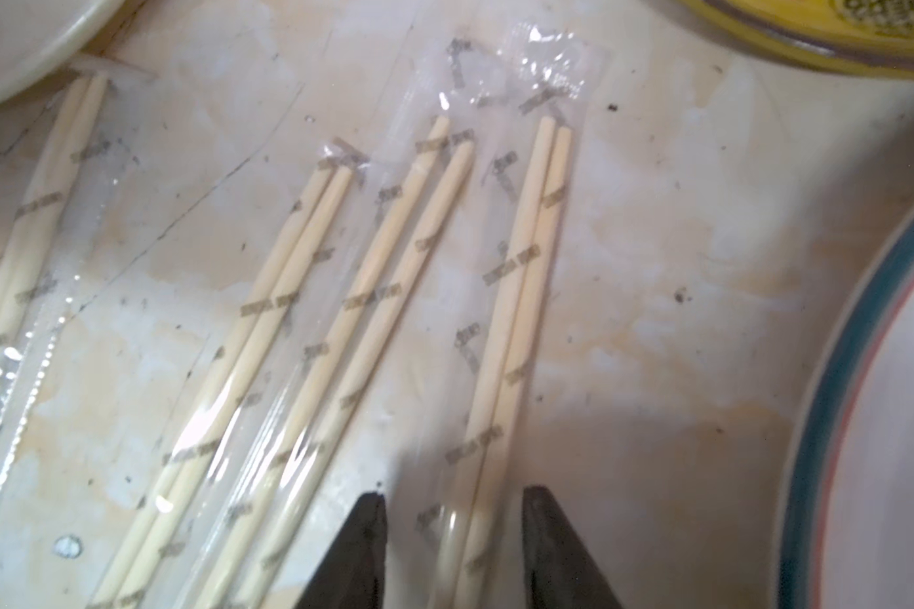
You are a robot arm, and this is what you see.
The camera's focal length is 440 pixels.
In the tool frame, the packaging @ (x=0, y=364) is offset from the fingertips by 12.3 centimetres to the left, 1.4 centimetres up and 3.4 centimetres forward.
